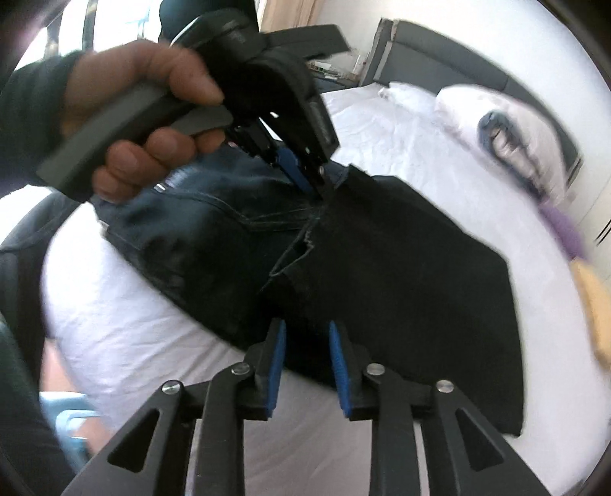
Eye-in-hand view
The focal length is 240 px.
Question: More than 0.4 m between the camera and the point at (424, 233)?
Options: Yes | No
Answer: No

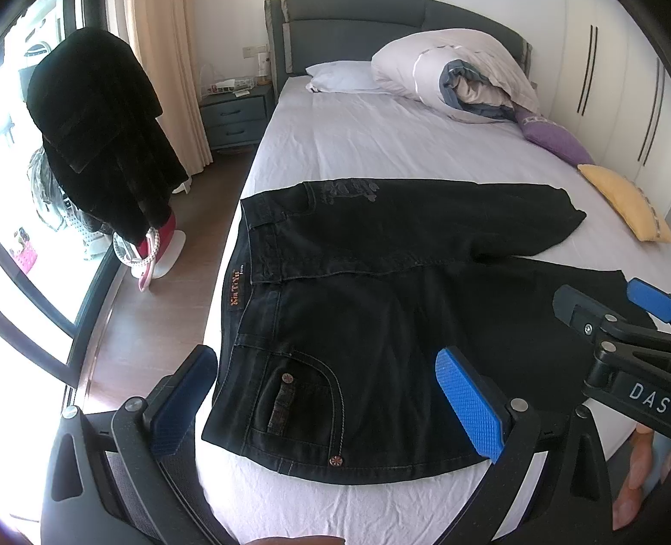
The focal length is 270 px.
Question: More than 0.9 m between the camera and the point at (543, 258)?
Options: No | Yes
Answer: No

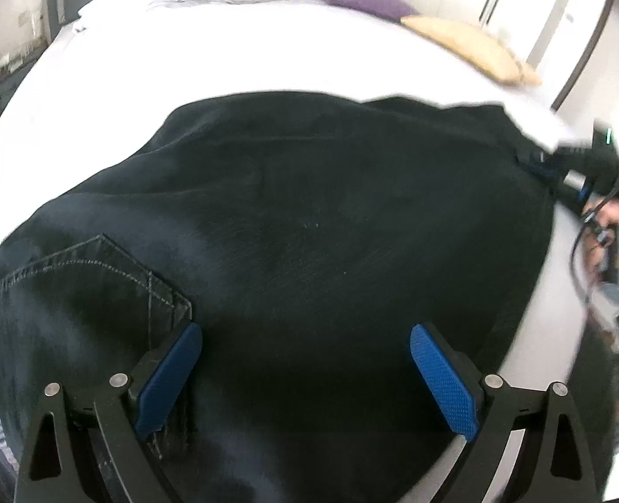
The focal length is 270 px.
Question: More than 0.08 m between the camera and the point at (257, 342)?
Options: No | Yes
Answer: Yes

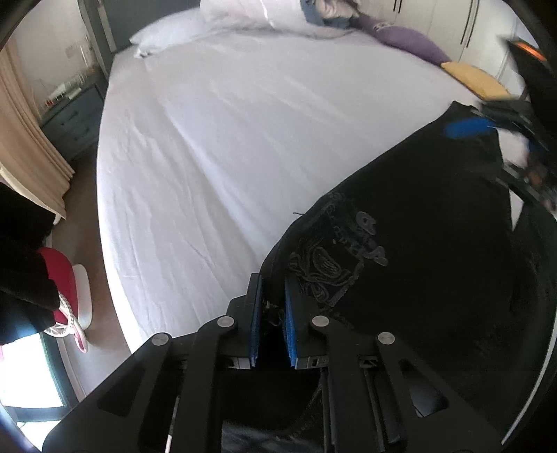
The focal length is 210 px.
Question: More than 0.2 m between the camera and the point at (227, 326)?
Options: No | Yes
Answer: No

